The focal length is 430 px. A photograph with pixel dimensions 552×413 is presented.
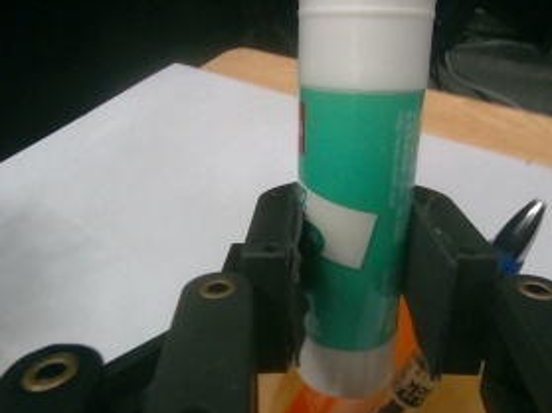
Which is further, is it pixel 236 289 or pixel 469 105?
pixel 469 105

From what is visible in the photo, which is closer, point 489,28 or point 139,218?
point 139,218

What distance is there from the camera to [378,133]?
0.080 m

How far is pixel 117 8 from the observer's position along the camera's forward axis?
40.57 inches

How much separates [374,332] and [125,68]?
3.712 feet

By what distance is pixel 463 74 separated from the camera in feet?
5.184

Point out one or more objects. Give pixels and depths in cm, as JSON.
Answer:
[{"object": "green glue stick", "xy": [361, 149], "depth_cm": 8.1}]

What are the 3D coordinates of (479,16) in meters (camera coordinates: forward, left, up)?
(1.887, -0.936, 0.873)

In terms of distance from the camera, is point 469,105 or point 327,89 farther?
point 469,105

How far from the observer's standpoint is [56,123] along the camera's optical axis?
0.956 meters

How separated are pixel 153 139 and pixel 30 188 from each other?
0.107 meters

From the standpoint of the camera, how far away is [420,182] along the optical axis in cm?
30.0

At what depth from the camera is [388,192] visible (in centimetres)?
8.4

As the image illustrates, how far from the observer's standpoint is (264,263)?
0.241 feet

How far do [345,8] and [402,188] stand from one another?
3.6cm

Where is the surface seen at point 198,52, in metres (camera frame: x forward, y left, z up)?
(1.310, 0.230, 0.466)

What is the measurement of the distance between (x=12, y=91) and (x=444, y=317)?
3.248ft

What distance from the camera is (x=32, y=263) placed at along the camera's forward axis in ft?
1.009
